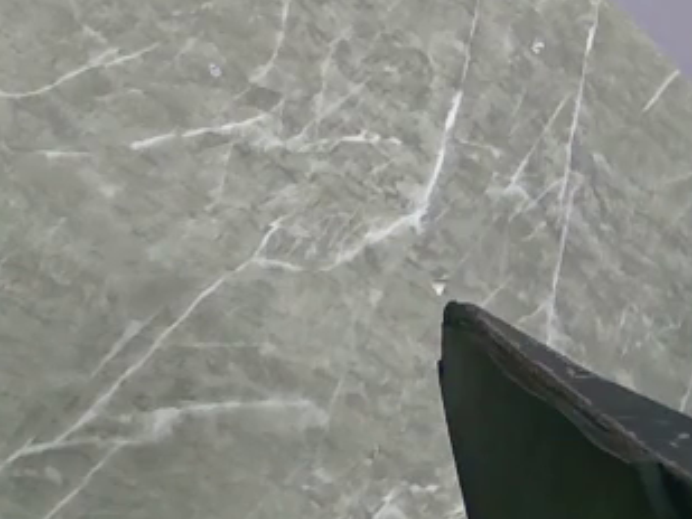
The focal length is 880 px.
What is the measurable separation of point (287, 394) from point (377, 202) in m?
0.123

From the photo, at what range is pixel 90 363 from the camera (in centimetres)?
38.1

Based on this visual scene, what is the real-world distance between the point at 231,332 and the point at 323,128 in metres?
0.128

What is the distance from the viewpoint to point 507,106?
574 millimetres

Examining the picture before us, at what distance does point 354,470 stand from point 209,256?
0.435 feet

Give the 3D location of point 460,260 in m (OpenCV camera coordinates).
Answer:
(0.065, 0.000, 0.525)

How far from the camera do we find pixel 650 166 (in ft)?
2.134

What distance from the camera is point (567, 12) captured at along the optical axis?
628 mm

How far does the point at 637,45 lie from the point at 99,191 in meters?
0.443

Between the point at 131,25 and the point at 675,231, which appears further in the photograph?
the point at 675,231

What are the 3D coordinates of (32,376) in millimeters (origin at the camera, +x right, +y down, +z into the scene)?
(-134, 51, 365)

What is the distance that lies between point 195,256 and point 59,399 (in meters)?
0.096

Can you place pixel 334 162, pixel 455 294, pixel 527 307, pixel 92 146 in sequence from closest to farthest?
1. pixel 92 146
2. pixel 334 162
3. pixel 455 294
4. pixel 527 307

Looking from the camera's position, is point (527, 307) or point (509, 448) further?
point (527, 307)

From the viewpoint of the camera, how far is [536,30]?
604 mm

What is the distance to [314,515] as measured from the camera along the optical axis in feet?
1.433

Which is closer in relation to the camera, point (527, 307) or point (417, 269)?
point (417, 269)

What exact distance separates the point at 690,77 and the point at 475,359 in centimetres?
63.5

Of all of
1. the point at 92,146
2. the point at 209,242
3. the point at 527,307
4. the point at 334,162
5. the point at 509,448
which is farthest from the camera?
the point at 527,307

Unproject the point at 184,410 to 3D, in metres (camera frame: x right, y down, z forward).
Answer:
(-0.075, 0.070, 0.405)

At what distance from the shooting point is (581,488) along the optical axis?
9.7 cm

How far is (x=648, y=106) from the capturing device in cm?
66.2

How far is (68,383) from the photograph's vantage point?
374 mm
